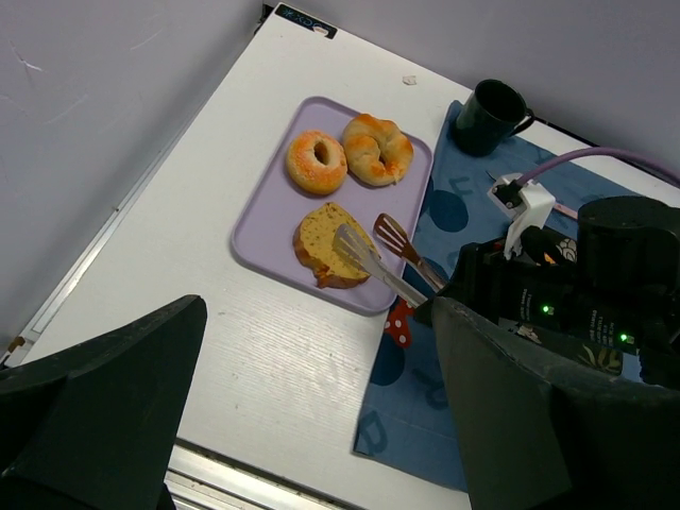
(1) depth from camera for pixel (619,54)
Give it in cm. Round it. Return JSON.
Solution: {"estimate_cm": 65}
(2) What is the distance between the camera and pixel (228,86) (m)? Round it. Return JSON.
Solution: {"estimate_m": 0.62}
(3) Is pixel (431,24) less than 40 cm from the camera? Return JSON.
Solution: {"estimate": false}
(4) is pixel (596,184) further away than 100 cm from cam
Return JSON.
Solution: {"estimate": false}
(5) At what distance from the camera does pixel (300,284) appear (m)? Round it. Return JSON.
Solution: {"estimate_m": 0.51}
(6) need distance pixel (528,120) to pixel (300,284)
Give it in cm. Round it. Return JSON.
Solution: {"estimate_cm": 48}
